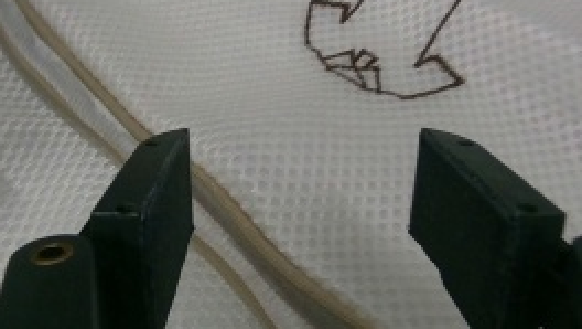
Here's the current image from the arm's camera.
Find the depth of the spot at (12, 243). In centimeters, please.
13.1 centimeters
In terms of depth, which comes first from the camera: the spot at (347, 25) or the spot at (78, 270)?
the spot at (78, 270)
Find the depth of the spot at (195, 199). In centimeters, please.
13.8 centimeters
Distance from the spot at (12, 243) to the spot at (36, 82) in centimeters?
5.6 centimeters
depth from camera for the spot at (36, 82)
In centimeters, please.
15.6 centimeters
